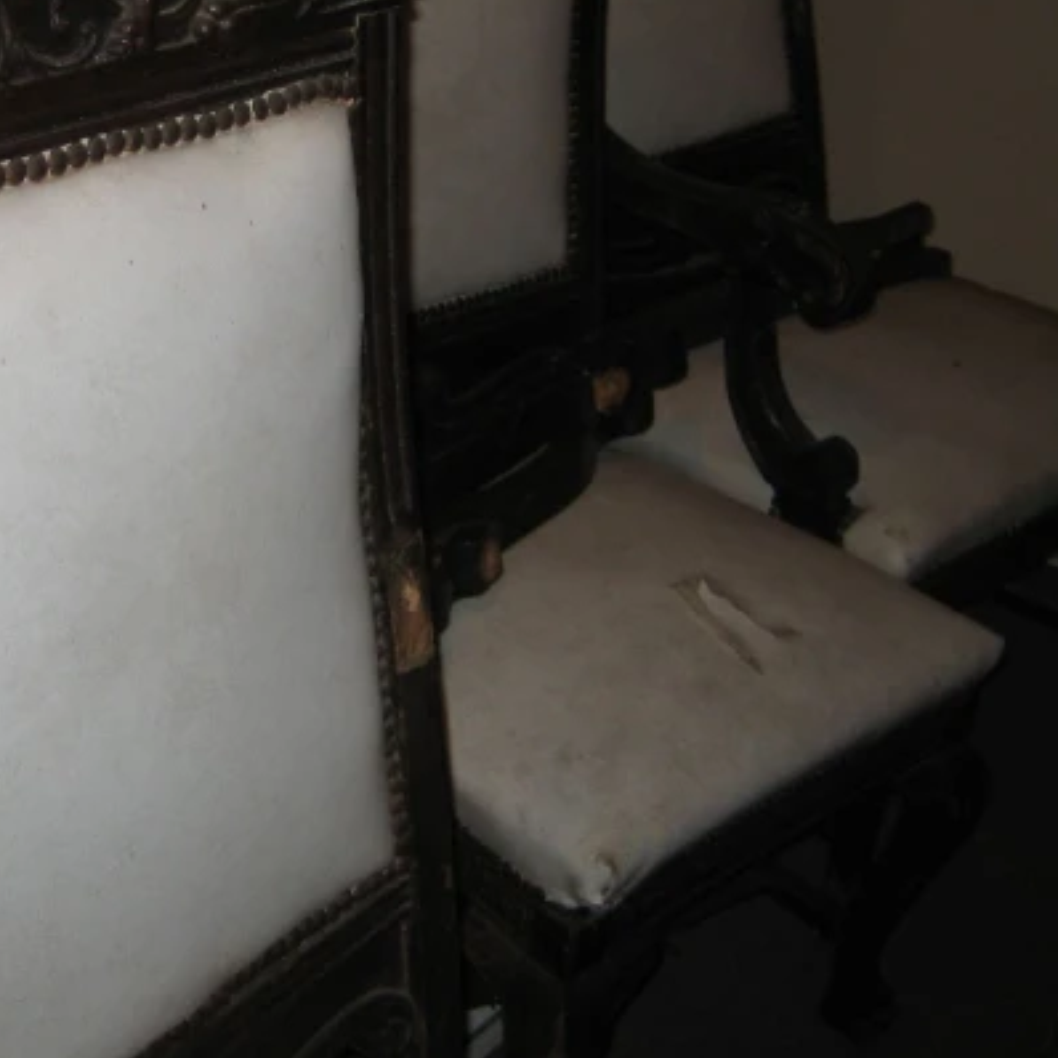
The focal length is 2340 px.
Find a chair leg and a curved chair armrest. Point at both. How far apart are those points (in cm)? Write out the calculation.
Chair leg: pixel (897, 878), depth: about 214.8 cm
Curved chair armrest: pixel (766, 235), depth: about 216.3 cm
Difference across the image: about 60.2 cm
Depth difference = 216.3 - 214.8 = 1.5 cm
Distance = sqrt(difference across the image^2 + depth difference^2) = sqrt(60.2^2 + 1.5^2) = 60.2 cm
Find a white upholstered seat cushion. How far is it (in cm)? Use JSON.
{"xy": [945, 418], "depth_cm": 232.1}
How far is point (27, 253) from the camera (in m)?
1.292
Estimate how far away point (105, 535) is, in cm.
134.4
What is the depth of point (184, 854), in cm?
142.3
